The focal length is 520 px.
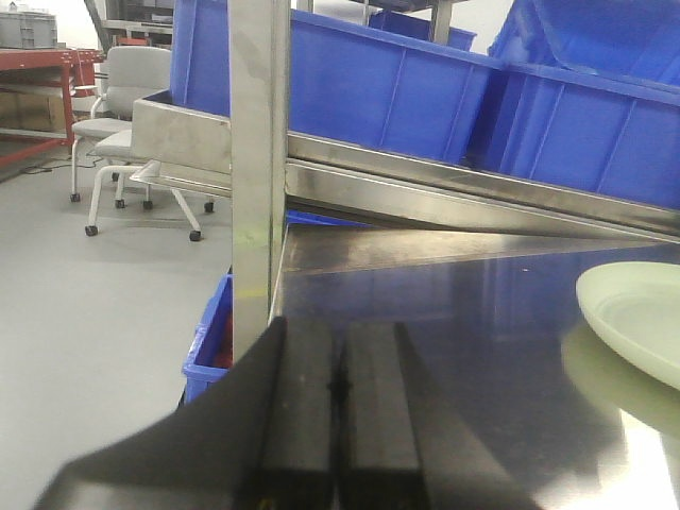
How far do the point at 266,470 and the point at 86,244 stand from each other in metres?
2.416

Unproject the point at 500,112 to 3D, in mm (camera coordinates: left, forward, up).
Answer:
(-249, 753, 172)

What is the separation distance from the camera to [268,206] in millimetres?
628

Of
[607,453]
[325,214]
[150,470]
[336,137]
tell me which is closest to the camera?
[150,470]

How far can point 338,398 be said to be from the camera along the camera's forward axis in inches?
3.51

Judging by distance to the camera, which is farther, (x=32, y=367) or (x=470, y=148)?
(x=32, y=367)

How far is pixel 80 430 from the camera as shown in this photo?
1.300 metres

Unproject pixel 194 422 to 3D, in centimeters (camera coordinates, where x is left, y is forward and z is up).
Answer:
(1.8, 7.4, -2.7)

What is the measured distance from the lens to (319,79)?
729 mm

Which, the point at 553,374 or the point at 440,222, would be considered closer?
the point at 553,374

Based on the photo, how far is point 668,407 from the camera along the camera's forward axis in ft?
1.125

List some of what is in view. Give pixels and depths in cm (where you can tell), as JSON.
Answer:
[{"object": "office chairs", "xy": [129, 106]}, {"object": "grey floor", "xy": [97, 352], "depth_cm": 157.9}]

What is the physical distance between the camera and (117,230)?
242.7 centimetres

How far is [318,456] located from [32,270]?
2234 mm

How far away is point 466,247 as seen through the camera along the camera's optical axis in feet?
1.972

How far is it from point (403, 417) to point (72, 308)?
191.6 cm

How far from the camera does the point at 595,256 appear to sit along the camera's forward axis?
0.610 metres

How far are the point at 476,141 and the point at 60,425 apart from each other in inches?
47.02
